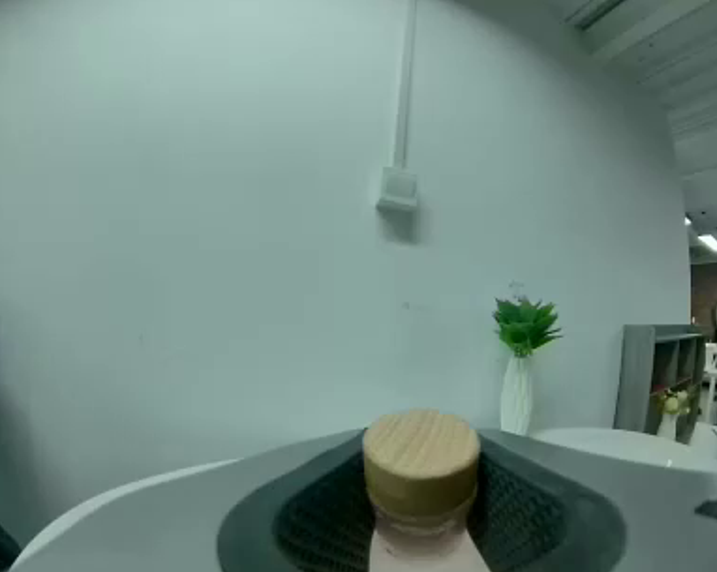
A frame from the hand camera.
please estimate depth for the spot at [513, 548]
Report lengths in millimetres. Around 53 millimetres.
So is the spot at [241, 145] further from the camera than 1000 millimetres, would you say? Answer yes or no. No
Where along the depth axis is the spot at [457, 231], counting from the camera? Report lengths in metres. It's 0.683 metres away.
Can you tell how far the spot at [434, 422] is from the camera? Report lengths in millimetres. I'd say 89 millimetres.
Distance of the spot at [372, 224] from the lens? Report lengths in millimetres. I'd estimate 639 millimetres.
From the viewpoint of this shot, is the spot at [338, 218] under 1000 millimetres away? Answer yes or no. Yes
